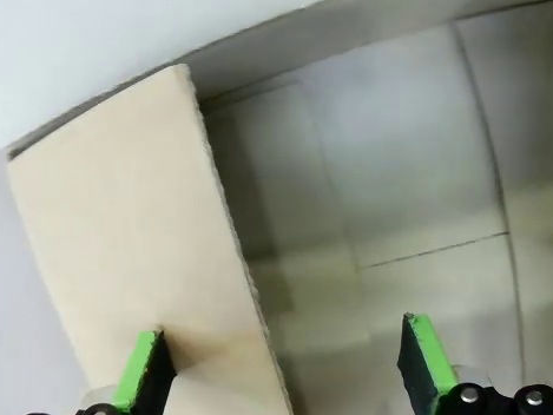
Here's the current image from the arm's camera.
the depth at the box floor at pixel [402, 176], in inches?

9.2 inches

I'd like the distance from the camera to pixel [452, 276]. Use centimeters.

23.9 centimeters

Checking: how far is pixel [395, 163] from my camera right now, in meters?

0.233 meters

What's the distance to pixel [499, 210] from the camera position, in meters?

0.224 meters

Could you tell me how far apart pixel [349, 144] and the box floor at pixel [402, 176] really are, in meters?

0.035 meters

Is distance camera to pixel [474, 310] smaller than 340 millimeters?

yes

